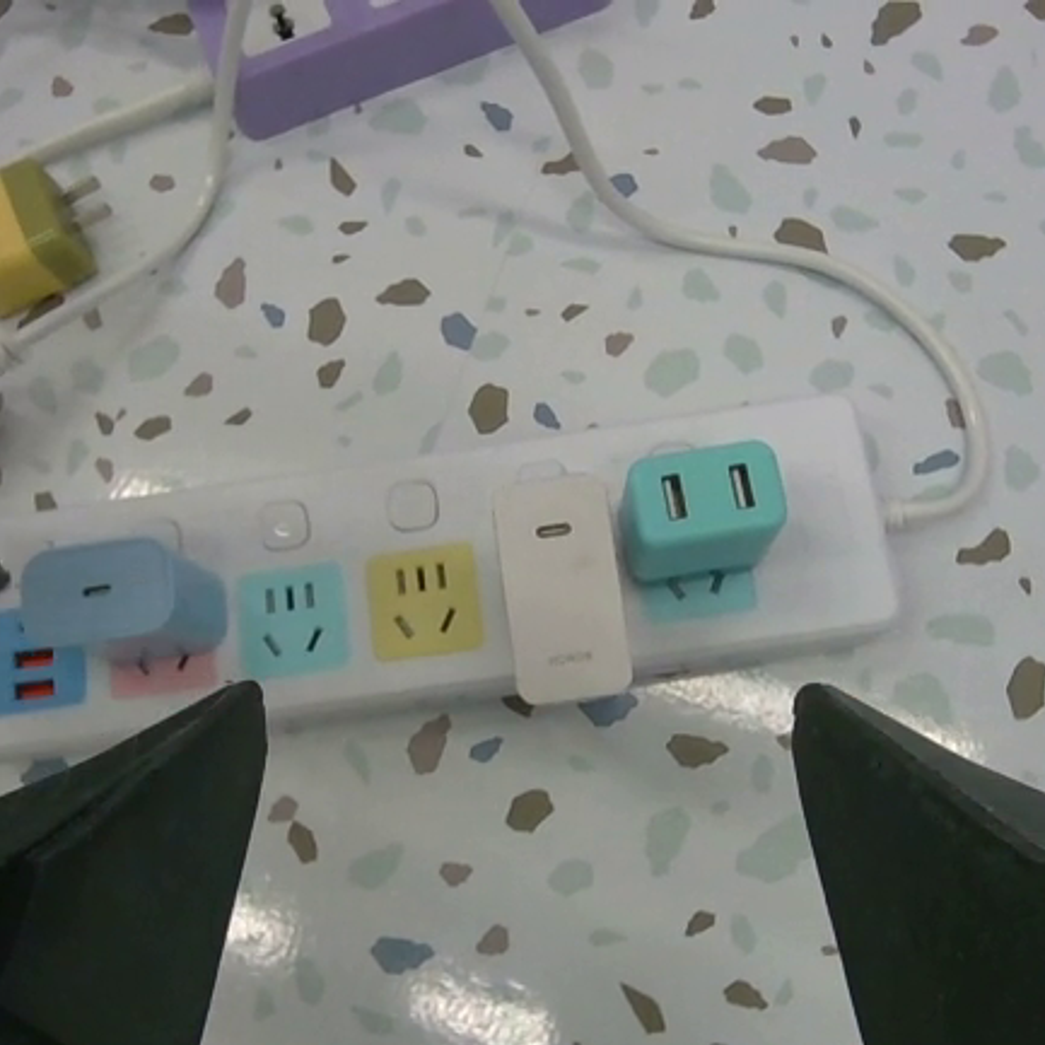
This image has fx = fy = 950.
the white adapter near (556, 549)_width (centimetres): 2.8
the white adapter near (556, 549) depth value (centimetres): 23.4
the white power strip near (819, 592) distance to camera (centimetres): 28.7
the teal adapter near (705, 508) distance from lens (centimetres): 24.8
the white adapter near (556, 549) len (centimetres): 5.5
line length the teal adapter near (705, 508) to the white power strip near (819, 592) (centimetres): 6.1
